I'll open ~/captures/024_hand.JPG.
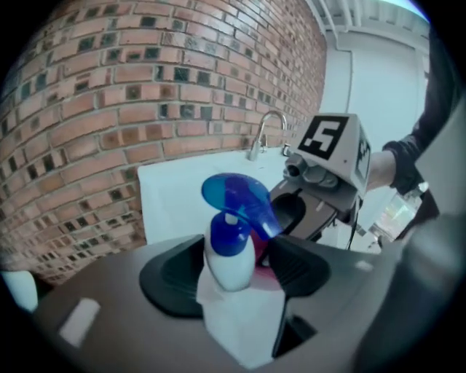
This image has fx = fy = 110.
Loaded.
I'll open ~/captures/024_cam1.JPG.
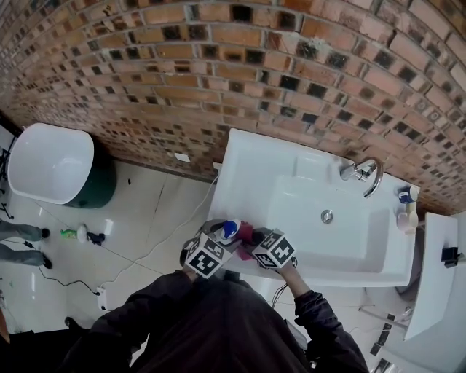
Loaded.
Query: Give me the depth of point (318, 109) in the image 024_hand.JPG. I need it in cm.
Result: 110.1 centimeters.
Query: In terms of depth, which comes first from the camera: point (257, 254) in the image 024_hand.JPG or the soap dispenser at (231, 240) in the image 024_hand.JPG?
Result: The soap dispenser at (231, 240) in the image 024_hand.JPG.
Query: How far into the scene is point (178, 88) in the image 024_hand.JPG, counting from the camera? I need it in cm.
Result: 25.5 centimeters.
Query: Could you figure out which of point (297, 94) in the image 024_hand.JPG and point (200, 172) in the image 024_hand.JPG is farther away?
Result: Point (297, 94) in the image 024_hand.JPG.
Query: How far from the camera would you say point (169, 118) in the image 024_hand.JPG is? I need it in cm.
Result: 28.9 centimeters.
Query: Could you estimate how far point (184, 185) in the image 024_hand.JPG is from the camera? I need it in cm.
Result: 31.2 centimeters.
